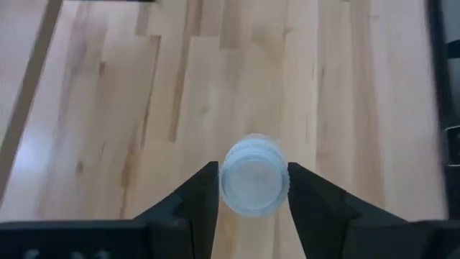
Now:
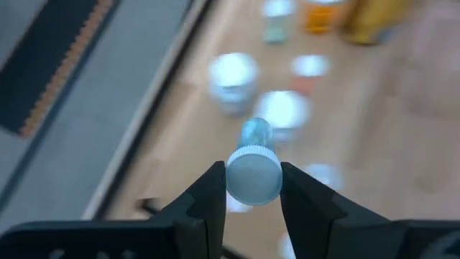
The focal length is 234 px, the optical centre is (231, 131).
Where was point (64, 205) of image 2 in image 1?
out of view
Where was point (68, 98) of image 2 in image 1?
out of view
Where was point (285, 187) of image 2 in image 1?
on the gripper
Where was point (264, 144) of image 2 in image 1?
moved
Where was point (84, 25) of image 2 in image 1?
out of view
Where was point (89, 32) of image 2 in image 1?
out of view
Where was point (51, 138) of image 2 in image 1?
out of view
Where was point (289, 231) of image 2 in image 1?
on the gripper
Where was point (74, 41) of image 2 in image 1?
out of view
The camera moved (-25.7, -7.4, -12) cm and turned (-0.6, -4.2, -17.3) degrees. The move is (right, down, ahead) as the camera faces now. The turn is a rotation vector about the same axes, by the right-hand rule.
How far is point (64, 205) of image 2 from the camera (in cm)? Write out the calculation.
In image 1: out of view, so can't triangulate
Estimated depth ~ 118.4 cm
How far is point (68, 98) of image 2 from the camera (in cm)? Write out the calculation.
In image 1: out of view, so can't triangulate
Estimated depth ~ 134.0 cm
